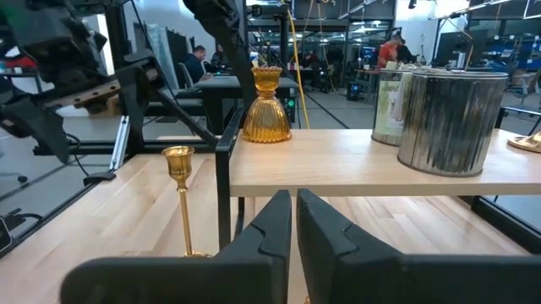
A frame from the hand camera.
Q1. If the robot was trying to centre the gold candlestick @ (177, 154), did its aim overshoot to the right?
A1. Yes.

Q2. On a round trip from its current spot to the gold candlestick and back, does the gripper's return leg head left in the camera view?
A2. No.

